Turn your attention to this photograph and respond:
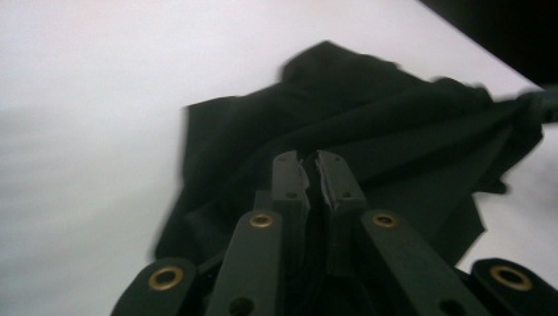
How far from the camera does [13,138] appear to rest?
0.171 m

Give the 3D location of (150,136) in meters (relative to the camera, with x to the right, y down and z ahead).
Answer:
(-0.089, -0.015, 0.199)

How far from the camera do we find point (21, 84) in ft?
0.642

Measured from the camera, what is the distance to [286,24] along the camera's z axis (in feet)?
1.141

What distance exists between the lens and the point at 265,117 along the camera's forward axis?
0.213 meters

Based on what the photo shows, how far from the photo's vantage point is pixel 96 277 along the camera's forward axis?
14.0 centimetres

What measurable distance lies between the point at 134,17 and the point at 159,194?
0.658 feet

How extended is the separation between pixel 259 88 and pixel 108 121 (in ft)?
0.413

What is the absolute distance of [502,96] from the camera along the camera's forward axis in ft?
1.259

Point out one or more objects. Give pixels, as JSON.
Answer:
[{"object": "dark fabric", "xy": [408, 124]}]

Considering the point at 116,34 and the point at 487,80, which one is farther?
the point at 487,80

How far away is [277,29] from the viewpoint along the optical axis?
33.5 centimetres

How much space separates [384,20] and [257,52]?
0.260 m

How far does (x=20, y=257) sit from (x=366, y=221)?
163 millimetres

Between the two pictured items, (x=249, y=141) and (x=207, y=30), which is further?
(x=207, y=30)

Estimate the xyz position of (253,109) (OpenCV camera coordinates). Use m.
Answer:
(-0.018, -0.036, 0.215)

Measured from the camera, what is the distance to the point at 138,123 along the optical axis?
0.203 metres

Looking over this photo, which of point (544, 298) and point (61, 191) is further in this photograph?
point (61, 191)
